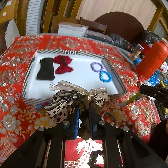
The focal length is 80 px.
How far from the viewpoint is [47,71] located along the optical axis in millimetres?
226

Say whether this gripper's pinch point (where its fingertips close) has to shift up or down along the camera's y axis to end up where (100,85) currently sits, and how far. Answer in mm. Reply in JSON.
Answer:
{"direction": "up", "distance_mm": 33}

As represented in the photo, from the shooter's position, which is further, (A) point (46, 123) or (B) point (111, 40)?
(B) point (111, 40)

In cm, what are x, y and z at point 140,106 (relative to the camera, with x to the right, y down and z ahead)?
(25.9, 10.0, 28.7)

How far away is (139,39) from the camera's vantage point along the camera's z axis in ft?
3.227

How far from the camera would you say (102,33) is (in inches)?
37.41

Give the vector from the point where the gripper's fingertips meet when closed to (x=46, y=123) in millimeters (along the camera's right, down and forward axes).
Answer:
(-92, 56, 30)

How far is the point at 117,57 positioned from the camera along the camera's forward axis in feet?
1.744

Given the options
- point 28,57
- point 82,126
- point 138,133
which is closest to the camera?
point 82,126

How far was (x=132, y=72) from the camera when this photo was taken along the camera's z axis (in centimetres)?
46.0

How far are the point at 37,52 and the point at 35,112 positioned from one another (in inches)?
9.46

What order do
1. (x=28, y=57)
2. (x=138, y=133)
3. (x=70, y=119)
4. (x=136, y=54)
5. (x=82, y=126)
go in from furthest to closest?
1. (x=136, y=54)
2. (x=28, y=57)
3. (x=138, y=133)
4. (x=82, y=126)
5. (x=70, y=119)

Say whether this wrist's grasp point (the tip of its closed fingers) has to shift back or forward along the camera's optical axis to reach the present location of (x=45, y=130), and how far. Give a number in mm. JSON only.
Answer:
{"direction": "back", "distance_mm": 65}

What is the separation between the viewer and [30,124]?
0.143 meters

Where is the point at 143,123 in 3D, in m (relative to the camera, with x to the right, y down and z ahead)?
(0.249, 0.163, 0.230)

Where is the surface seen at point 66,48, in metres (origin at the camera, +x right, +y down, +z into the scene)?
(-0.097, -0.202, 0.409)

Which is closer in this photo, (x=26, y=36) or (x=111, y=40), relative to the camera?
(x=26, y=36)

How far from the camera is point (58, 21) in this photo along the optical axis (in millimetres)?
742

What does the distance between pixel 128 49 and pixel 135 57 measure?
0.405 m

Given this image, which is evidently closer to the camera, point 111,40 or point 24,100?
point 24,100

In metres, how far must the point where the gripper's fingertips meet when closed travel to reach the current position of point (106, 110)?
0.132

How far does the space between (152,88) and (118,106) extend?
0.487ft

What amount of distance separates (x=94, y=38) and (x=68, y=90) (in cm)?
74.7

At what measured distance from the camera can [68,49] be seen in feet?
1.319

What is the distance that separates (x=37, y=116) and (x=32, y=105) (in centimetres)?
3.5

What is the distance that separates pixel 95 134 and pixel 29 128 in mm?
168

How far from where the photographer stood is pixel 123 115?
0.771 ft
